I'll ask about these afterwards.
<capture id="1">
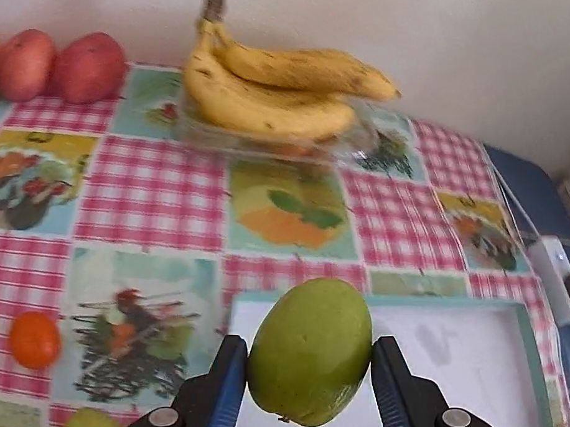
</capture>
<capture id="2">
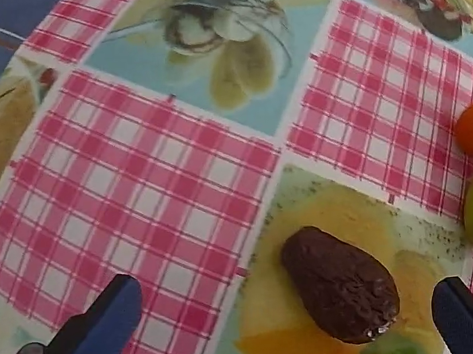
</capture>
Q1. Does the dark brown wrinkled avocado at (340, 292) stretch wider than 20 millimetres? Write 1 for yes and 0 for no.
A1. 1

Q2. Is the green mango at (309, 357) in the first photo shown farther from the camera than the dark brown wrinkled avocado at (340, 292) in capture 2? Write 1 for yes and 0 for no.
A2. 0

